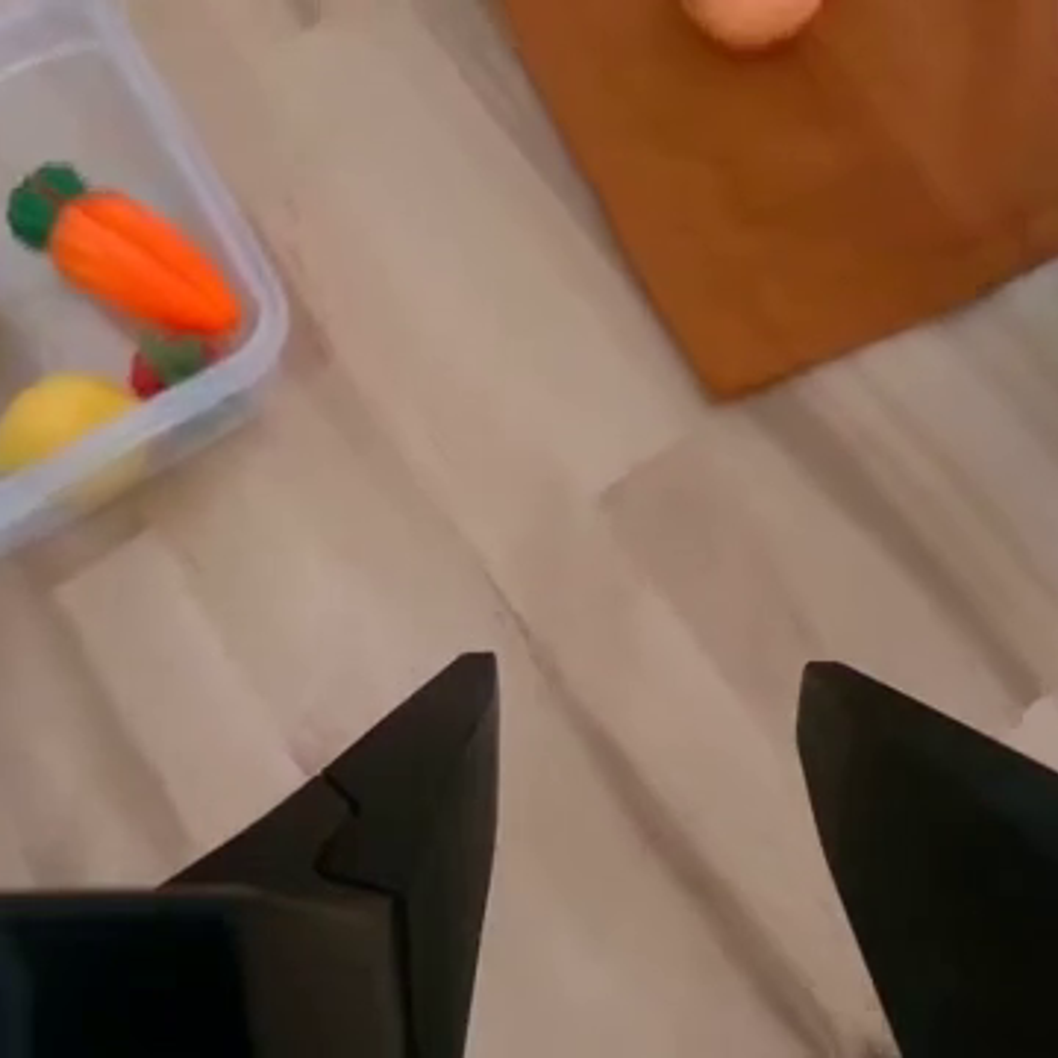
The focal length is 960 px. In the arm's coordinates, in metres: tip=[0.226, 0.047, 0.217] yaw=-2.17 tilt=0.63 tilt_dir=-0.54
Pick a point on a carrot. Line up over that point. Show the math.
Carrot: pixel (119, 248)
Where the gripper would land: (607, 766)
Offset right in the image ≈ -0.172 m
Offset up in the image ≈ 0.178 m
Image right, in the arm's axes = (cos(yaw), sin(yaw)) = (cos(-2.17), sin(-2.17)) = (-0.564, -0.826)
Image up, in the arm's axes = (-sin(yaw), cos(yaw)) = (0.826, -0.564)
Move = offset right · image right + offset up · image up = -0.172 · (-0.564, -0.826) + 0.178 · (0.826, -0.564) = (0.244, 0.042) m
Goal = tip + move = (0.226, 0.047) + (0.244, 0.042) = (0.470, 0.089) m
Length of the move = √(0.244² + 0.042²) = 0.248 m
Lined up before moving (within 0.02 m)? 0.248 ≥ 0.02, so no
